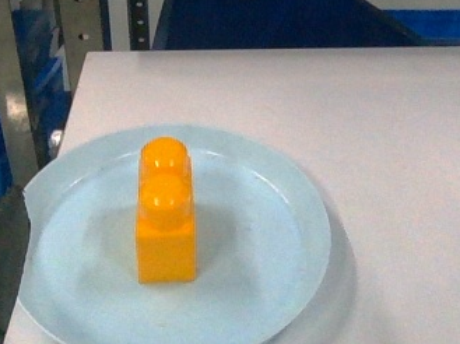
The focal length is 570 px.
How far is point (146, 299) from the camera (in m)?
0.294
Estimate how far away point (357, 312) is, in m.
0.293
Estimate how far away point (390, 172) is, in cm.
39.4
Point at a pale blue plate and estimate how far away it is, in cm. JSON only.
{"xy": [264, 234], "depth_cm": 33.4}
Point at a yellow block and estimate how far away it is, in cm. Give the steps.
Location: (164, 223)
Edge pixels: (163, 139), (167, 281)
Apparent size = √((167 − 163)² + (281 − 139)²) = 142 px
True size ≈ 7.6 cm
Distance = focal length × true size / apparent size = 570 × 7.6 / 142 = 30.5 cm
